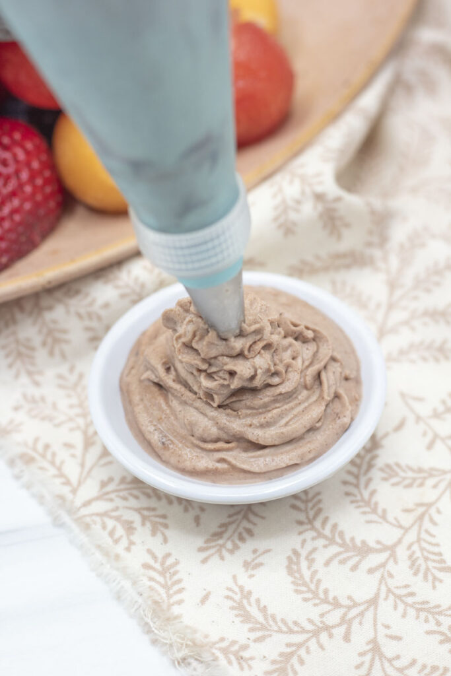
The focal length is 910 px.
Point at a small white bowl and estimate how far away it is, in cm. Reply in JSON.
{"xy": [218, 491], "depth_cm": 24.7}
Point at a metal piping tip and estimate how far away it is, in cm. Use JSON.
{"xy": [222, 305], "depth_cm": 23.0}
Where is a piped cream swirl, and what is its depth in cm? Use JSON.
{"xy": [241, 390], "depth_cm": 26.1}
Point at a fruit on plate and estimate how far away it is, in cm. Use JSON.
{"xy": [259, 82], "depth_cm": 33.2}
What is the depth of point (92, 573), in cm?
26.7
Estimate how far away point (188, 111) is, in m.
0.18
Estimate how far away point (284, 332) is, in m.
0.27
